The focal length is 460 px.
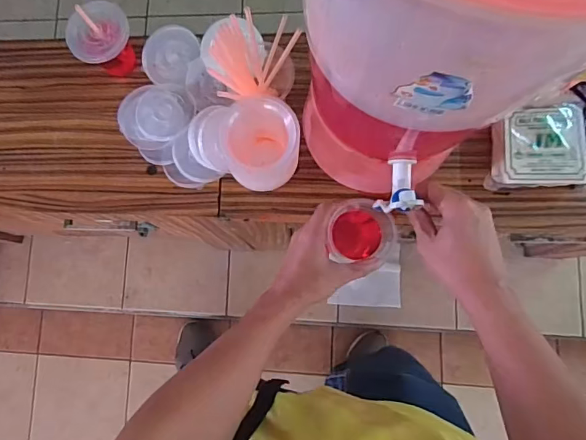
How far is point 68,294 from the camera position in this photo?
48.20 inches

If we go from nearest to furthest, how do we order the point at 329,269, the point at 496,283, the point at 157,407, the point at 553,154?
the point at 157,407
the point at 496,283
the point at 329,269
the point at 553,154

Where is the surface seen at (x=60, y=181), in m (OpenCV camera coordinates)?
(-0.358, -0.059, 0.668)

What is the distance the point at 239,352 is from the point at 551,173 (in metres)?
0.47

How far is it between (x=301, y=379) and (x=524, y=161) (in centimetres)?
90.1

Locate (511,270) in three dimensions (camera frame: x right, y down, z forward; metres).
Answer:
(0.578, 0.135, 1.309)

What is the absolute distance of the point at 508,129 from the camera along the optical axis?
65.2 cm

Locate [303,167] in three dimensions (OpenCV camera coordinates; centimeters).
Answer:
(1.4, -7.8, 68.9)

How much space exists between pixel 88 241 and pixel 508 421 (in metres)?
1.13

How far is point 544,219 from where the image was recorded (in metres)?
0.70

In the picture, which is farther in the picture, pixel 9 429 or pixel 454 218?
pixel 9 429

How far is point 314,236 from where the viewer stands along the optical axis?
1.847 feet

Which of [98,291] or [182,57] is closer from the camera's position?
[182,57]

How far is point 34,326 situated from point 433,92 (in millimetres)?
1389

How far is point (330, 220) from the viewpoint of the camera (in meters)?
0.58

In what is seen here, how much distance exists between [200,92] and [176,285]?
2.301ft

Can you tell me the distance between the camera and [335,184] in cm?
69.4

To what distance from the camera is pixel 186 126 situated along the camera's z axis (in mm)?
657

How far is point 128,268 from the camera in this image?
1.24m

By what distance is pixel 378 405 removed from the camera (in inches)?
21.50

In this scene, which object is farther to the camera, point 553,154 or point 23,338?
point 23,338

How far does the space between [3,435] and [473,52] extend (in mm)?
1592

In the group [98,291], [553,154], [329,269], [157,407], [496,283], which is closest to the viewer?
[157,407]
